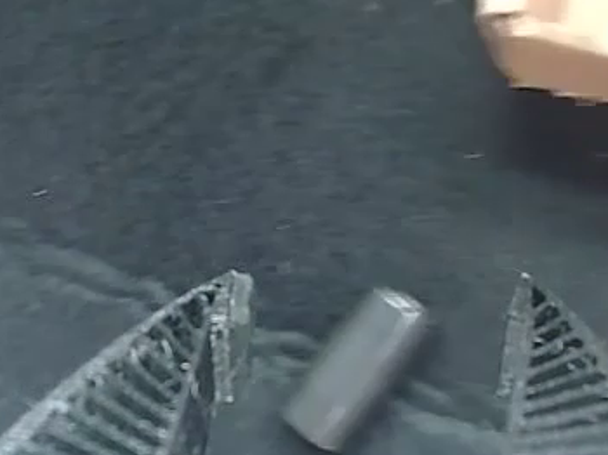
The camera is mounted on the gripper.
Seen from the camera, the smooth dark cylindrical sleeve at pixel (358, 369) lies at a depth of 181 millimetres.
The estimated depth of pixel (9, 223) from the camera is 227 millimetres.
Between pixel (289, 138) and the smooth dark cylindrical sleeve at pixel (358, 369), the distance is 61 millimetres.
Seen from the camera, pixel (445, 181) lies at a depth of 188 millimetres.
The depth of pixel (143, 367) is 108 millimetres.
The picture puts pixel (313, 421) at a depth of 187 millimetres.
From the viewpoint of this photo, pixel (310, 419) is 188 millimetres away.
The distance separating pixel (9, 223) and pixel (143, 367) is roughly 136 millimetres.
